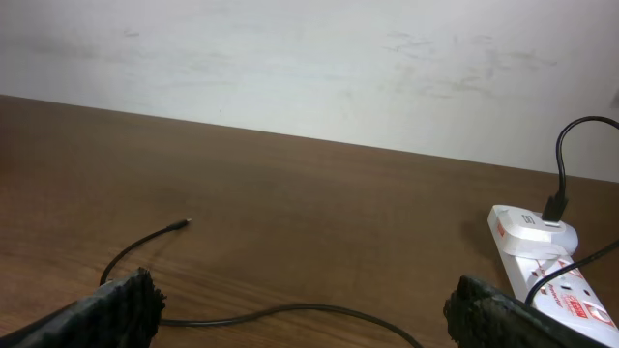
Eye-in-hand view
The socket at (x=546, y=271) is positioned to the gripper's right.
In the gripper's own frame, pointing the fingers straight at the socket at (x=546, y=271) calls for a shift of 0.235 metres to the right and 0.143 metres down.
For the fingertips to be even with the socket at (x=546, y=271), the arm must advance 0.168 metres.
